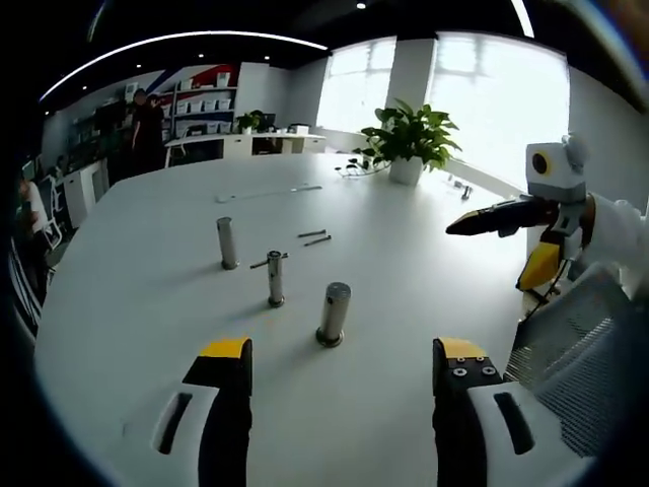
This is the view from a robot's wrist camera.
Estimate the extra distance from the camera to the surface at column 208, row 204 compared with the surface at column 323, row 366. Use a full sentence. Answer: Along the optical axis, the surface at column 208, row 204 is offset behind the surface at column 323, row 366 by 245mm.
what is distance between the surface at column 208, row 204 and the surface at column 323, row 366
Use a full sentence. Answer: Measured in 3D, the distance from the surface at column 208, row 204 to the surface at column 323, row 366 is 423mm.
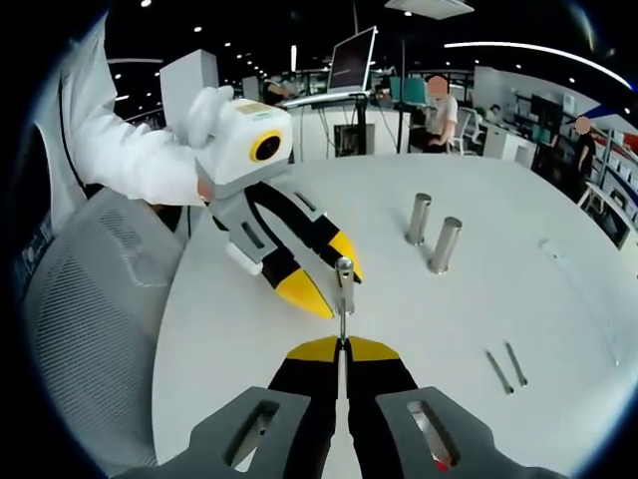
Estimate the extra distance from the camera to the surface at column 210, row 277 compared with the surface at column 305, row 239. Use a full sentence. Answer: Along the optical axis, the surface at column 210, row 277 is offset behind the surface at column 305, row 239 by 47mm.
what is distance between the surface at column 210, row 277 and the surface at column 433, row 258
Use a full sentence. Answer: Measured in 3D, the distance from the surface at column 210, row 277 to the surface at column 433, row 258 is 264mm.
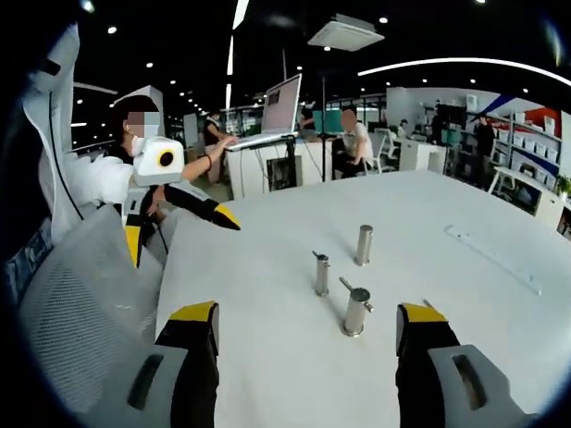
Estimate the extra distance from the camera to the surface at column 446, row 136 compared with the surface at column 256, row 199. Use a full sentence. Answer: Along the optical axis, the surface at column 446, row 136 is offset behind the surface at column 256, row 199 by 1914mm.
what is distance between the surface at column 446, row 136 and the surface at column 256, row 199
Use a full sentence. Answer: Measured in 3D, the distance from the surface at column 446, row 136 to the surface at column 256, row 199 is 3841mm.
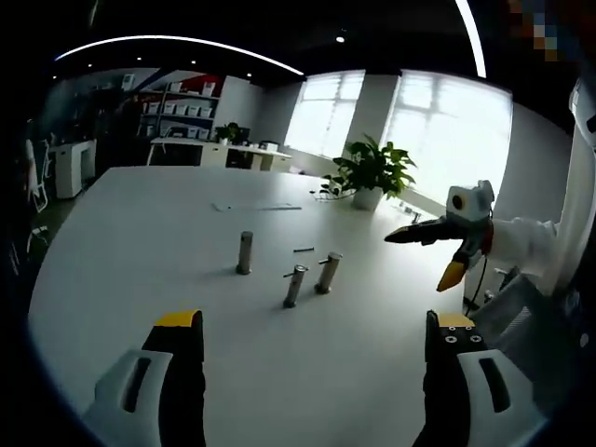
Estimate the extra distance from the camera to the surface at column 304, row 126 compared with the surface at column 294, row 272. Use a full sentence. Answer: Along the optical axis, the surface at column 304, row 126 is offset behind the surface at column 294, row 272 by 3517mm.
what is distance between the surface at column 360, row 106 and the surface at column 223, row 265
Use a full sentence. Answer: Measured in 3D, the distance from the surface at column 360, row 106 to the surface at column 223, row 265 is 3197mm.
